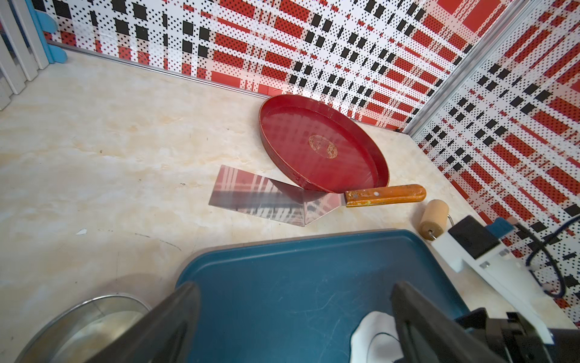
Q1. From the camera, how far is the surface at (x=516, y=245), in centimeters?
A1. 50.5

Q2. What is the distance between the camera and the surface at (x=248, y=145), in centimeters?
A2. 35.4

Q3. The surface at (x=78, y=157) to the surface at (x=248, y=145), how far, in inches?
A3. 8.2

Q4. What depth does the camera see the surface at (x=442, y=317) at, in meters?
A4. 0.071

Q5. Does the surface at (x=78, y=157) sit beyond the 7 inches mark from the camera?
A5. yes

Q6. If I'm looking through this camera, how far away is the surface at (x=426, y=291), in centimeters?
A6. 29.5

